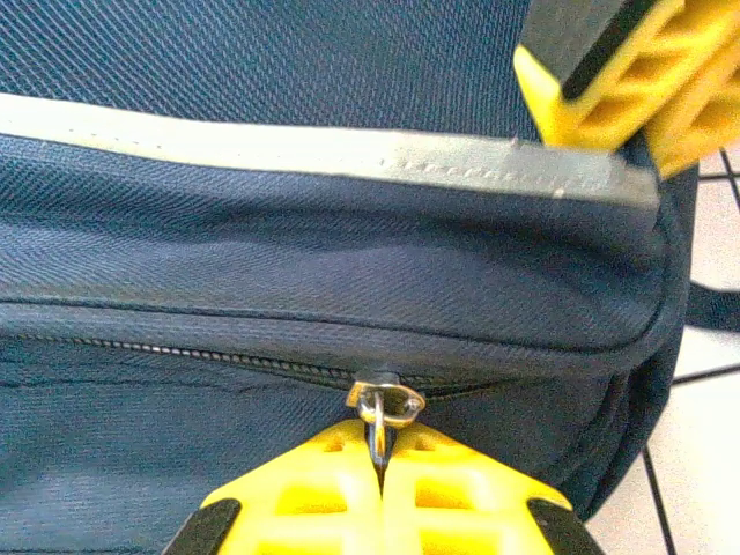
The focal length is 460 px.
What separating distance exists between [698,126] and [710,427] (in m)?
0.169

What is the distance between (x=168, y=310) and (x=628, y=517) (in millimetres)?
209

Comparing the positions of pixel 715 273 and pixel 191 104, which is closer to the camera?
pixel 191 104

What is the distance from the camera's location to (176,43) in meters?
0.099

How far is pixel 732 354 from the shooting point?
224 millimetres

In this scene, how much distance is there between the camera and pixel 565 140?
10.4cm

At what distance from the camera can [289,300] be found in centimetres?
8.7

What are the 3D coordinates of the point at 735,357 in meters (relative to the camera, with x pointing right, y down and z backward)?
(0.182, 0.037, -0.224)

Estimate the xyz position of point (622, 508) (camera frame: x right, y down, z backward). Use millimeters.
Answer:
(109, 97, -195)

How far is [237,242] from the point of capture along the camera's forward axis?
95 millimetres

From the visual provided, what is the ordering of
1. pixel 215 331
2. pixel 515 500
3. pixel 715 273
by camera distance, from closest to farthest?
1. pixel 515 500
2. pixel 215 331
3. pixel 715 273

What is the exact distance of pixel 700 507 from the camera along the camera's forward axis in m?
0.203

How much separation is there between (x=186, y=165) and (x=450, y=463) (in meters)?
0.074

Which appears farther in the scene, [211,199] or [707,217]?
[707,217]

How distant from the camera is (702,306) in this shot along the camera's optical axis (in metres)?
0.224

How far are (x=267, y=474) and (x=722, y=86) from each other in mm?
120

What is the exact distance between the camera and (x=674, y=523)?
19.9 cm

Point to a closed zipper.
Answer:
[175,353]
